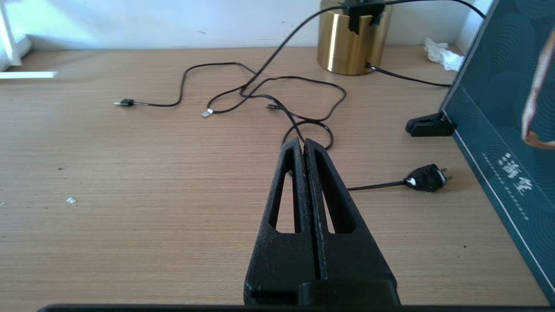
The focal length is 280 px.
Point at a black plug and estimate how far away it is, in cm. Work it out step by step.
Pixel: (426, 179)
Edge pixels: (421, 166), (433, 191)
Span in pixels = √((433 − 421)² + (191 − 166)²) = 28 px
True span ≈ 3.3 cm
Depth = focal length × true span ÷ span in pixels = 280 × 3.3 ÷ 28 = 33.0 cm
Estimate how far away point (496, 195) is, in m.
0.328
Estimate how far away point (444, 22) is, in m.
0.560
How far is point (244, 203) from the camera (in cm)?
33.5
